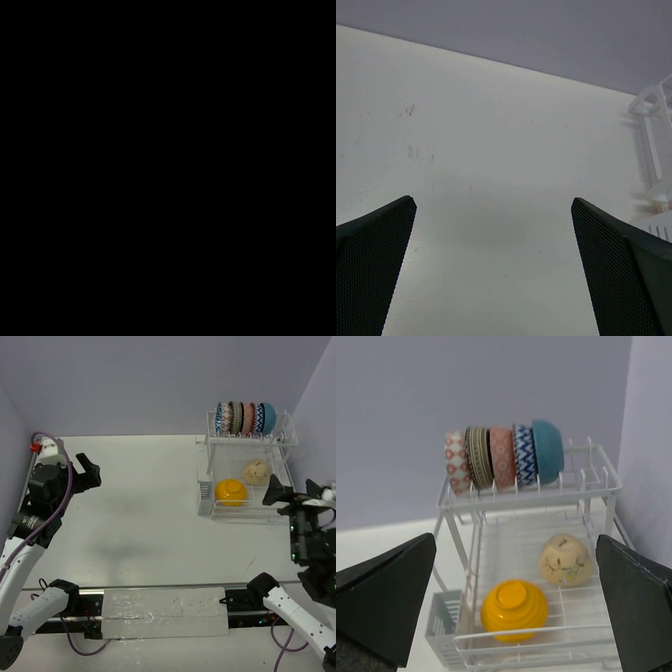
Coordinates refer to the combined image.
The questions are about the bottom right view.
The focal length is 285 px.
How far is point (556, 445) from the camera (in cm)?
45.5
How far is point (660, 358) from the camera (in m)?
0.511
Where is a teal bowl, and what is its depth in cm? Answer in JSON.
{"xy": [548, 450], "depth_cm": 44.9}
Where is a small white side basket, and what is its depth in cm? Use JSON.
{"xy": [445, 619], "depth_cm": 49.6}
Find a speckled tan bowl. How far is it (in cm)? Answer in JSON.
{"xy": [565, 559], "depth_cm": 54.6}
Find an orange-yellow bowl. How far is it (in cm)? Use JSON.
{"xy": [514, 609], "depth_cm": 48.2}
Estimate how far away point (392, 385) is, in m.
0.607
